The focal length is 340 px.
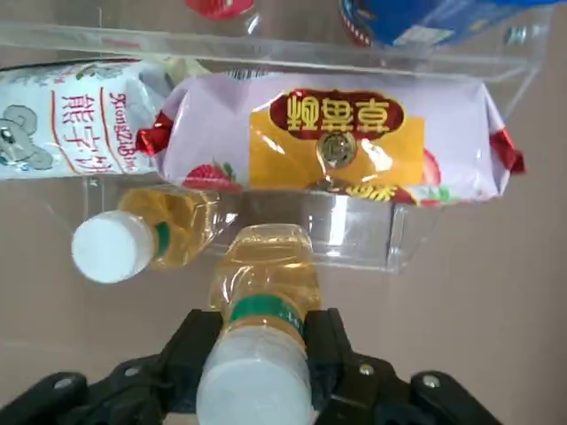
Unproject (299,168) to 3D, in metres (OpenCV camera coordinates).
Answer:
(0.006, -0.022, 0.161)

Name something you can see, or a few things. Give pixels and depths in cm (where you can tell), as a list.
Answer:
- pink snack packet (337, 142): 15.9 cm
- twin bottle (143, 240): 19.8 cm
- juice bottle (263, 293)

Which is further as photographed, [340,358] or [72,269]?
[72,269]

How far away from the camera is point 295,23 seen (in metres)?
0.310

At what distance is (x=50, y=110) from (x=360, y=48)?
0.157 meters

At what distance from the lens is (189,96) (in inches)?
6.36

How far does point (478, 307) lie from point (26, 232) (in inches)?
19.01

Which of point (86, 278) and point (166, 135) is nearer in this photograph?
point (166, 135)

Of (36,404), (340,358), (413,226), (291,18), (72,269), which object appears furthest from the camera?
(72,269)

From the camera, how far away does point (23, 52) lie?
0.332 meters

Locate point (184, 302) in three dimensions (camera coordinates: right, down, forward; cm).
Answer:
(-10.9, 9.3, 36.7)

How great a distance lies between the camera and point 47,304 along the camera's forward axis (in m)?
0.377

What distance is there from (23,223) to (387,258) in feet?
1.261

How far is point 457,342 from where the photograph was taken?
35.7 centimetres

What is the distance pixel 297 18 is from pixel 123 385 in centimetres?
31.8

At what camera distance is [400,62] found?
0.170m

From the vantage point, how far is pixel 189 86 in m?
0.162

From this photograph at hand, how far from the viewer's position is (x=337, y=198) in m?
0.339
